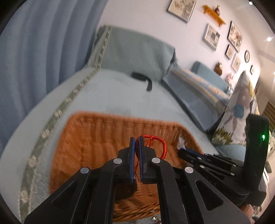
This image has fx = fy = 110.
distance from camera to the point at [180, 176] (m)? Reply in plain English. The depth of the point at [180, 176] is 0.064 metres.
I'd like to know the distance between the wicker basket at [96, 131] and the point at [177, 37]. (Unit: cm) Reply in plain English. The estimated distance from the point at [177, 37] to the wicker basket at [96, 131] is 131.7 centimetres.
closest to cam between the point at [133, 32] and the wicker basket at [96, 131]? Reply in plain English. Depth-wise, of the point at [133, 32] and the wicker basket at [96, 131], the nearer is the wicker basket at [96, 131].
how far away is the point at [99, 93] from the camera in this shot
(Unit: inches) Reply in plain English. In camera coordinates, the point at [99, 93] has a depth of 16.9 inches.
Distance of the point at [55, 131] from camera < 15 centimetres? No
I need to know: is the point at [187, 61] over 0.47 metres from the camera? Yes
